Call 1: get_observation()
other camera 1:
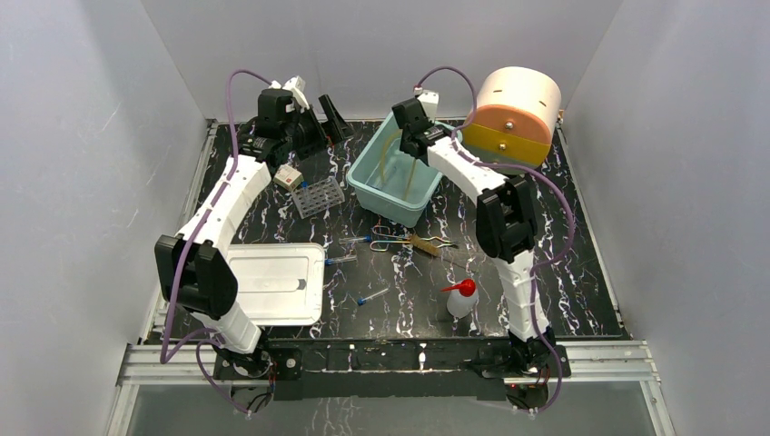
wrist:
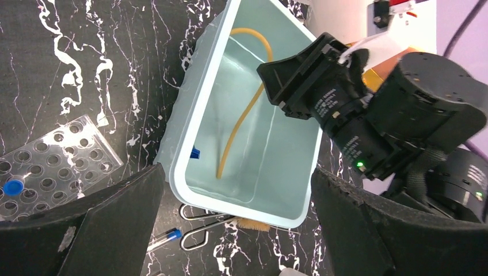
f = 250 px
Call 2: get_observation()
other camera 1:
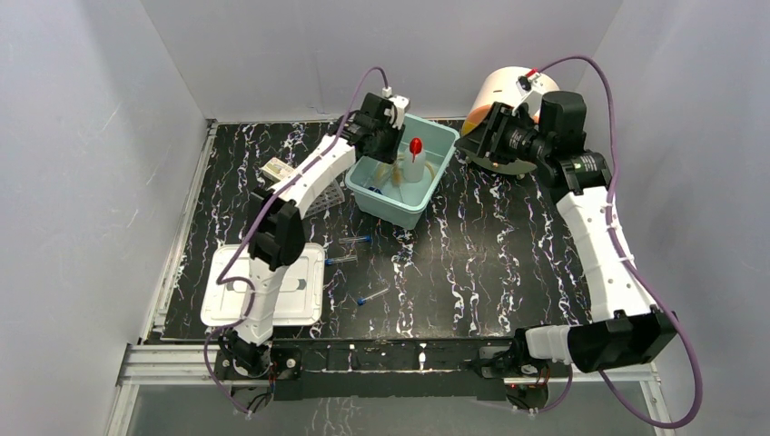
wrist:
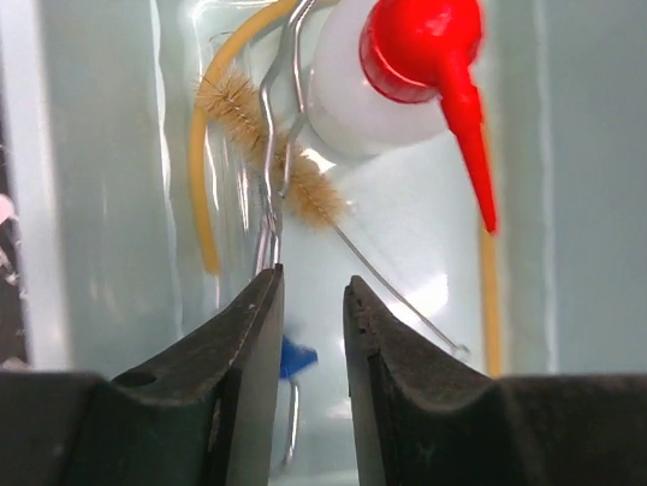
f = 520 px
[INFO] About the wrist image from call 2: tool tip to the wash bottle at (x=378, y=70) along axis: 4.7 centimeters
